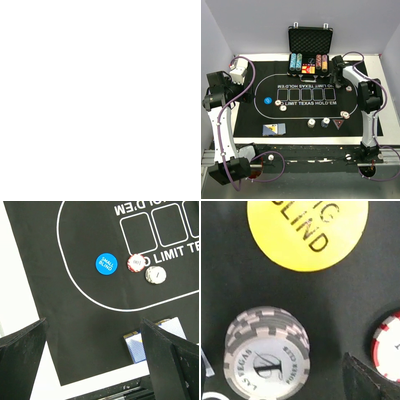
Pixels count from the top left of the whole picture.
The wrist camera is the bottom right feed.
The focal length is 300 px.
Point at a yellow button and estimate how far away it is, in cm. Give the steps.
Position in the image: (308, 206)
Edge pixels: (247, 207), (368, 207)
Apparent size = 368 - 247 = 121 px
True size: about 5.1 cm
Distance = focal length * true size / apparent size = 300 * 5.1 / 121 = 12.6 cm
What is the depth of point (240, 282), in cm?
13.8
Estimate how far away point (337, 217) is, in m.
0.126
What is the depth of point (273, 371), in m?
0.140
